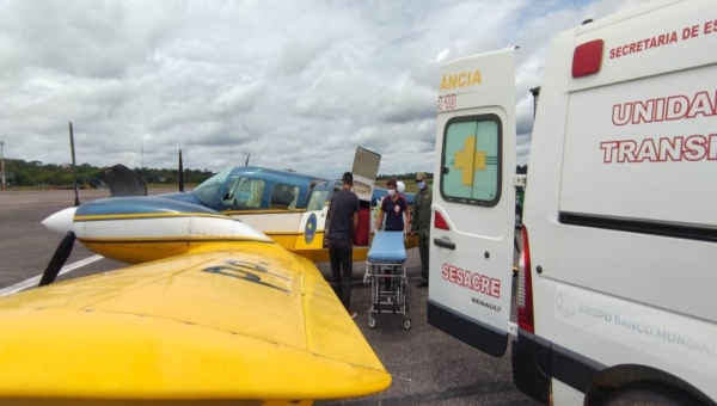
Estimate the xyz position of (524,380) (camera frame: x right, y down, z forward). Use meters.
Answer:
(1.02, 1.09, 2.34)

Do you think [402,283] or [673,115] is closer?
[673,115]

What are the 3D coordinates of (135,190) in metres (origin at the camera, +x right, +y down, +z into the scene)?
(-4.43, -0.25, 7.54)

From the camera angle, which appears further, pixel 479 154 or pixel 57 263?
pixel 57 263

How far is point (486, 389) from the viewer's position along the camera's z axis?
3.29m

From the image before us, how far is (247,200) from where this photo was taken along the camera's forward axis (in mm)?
6559

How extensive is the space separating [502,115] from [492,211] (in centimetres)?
68

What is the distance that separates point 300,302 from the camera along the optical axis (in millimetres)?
2840

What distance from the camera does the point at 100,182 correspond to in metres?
7.35

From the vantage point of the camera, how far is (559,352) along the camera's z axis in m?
2.09

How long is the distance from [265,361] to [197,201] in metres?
5.69

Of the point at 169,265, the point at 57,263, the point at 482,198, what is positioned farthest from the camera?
the point at 57,263

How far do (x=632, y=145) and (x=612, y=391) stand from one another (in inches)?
48.1

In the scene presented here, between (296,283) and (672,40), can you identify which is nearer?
(672,40)

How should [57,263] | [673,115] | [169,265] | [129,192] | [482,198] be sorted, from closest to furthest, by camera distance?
[673,115]
[482,198]
[169,265]
[57,263]
[129,192]

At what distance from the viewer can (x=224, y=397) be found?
142cm

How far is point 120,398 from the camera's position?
1.34 meters

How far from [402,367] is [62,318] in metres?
2.94

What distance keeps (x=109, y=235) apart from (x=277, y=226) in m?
2.49

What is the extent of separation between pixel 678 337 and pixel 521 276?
0.80 meters

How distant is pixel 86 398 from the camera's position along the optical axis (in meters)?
1.34

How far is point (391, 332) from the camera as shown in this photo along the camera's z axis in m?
4.76

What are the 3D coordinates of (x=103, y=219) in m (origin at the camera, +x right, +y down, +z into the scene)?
(-3.05, 0.19, 4.53)
